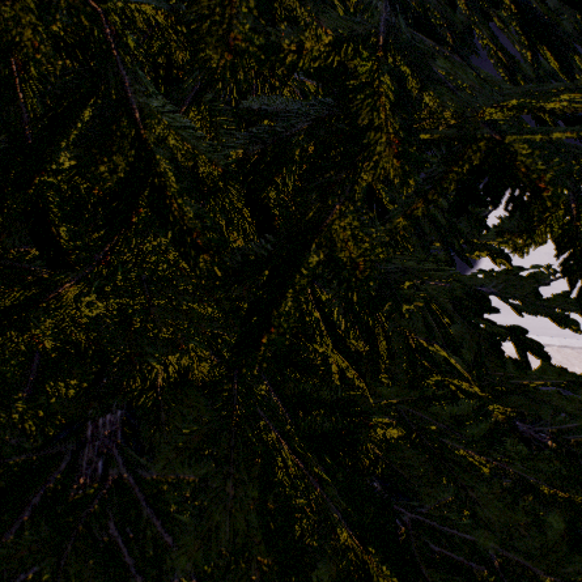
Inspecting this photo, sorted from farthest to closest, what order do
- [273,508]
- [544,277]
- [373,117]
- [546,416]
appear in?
[544,277] > [546,416] > [273,508] > [373,117]

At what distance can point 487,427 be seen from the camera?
1.44 m

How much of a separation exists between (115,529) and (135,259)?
72cm

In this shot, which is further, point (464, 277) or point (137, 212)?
point (464, 277)

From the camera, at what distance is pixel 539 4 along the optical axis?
169 cm

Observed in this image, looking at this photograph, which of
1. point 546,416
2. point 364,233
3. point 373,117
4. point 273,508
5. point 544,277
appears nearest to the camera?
point 364,233

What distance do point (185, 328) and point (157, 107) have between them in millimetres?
515

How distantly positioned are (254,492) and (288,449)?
16 cm

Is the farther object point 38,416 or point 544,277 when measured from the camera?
point 544,277

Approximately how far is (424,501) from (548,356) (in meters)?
1.98

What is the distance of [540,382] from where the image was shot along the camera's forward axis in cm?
221

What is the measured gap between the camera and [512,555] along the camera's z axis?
0.93 meters

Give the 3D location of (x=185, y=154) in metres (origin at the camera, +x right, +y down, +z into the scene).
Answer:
(-0.21, -0.27, 0.83)

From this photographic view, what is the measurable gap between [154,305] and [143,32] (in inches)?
30.8

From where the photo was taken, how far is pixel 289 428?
1.03 m

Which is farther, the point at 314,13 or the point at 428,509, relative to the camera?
the point at 428,509

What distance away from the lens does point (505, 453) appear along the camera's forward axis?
131cm

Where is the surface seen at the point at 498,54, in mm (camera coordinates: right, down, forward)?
(842, -958, 1640)

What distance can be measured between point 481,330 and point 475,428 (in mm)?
1326

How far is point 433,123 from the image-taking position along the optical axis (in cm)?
94

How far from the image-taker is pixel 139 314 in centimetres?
107

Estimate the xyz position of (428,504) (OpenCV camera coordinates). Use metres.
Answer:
(0.35, 0.54, 1.05)

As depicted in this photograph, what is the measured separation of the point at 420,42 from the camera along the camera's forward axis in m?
1.35
